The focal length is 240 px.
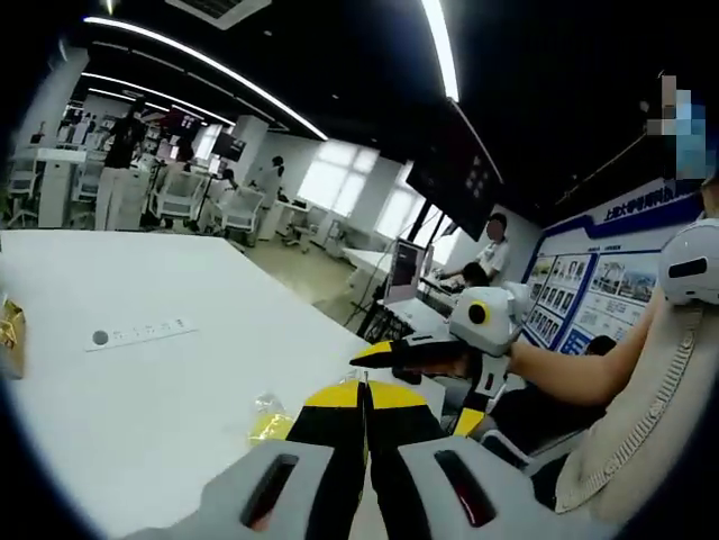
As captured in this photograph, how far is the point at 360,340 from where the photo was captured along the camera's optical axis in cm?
75.5

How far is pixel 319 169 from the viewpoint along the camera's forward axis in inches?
216.10

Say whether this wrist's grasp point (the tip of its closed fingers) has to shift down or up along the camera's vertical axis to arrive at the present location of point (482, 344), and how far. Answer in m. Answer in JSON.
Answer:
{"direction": "down", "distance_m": 0.029}

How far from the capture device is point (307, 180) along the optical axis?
219.69 inches

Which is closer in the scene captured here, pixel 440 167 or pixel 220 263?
pixel 440 167

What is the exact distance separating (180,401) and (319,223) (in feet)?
16.573

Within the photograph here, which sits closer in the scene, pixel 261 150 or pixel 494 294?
pixel 494 294

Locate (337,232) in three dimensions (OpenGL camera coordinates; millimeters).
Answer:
(-580, 842, -5142)

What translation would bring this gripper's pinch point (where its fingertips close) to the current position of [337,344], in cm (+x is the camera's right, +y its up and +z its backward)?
(-7.6, -16.7, -55.0)

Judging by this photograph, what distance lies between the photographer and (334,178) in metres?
5.387

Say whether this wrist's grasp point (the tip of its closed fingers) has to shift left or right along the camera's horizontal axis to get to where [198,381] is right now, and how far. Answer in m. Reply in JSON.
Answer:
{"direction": "left", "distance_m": 0.295}

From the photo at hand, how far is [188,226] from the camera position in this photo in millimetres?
2735

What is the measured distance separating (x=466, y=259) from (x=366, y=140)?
3.492 metres

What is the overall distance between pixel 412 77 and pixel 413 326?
2.972 meters

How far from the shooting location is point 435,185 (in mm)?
723

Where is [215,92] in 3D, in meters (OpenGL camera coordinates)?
(-3.685, 4.396, -3.740)

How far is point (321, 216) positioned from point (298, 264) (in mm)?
1699

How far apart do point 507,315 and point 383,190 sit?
5.203m

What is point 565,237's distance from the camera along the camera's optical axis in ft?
8.053

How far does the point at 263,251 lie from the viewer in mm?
3659

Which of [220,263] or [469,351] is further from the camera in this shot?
[220,263]

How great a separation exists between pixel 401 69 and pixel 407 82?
272mm

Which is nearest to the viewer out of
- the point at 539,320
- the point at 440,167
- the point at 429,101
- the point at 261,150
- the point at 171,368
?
the point at 171,368

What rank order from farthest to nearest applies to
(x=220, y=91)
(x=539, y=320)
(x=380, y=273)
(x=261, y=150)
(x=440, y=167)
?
(x=261, y=150), (x=220, y=91), (x=539, y=320), (x=380, y=273), (x=440, y=167)

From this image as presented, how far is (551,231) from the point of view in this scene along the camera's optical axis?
3176 mm

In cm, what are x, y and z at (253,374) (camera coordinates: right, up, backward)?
(-22.6, -21.0, -41.6)

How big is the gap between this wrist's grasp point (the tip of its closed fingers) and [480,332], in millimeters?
160
